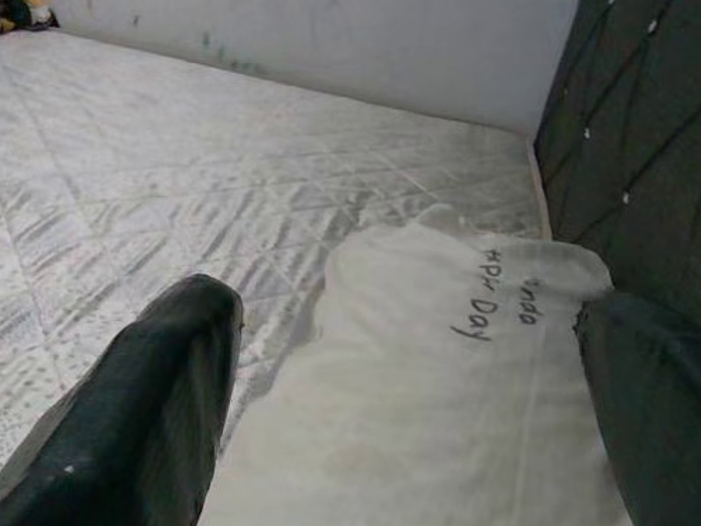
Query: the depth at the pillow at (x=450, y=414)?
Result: I'd say 39.5 cm.
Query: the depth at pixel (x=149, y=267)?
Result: I'd say 76.5 cm.
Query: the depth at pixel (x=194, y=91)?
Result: I'd say 133.5 cm.
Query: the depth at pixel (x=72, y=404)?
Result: I'd say 6.3 cm.
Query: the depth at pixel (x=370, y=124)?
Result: I'd say 132.2 cm.
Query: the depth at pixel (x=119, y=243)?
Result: I'd say 80.1 cm.
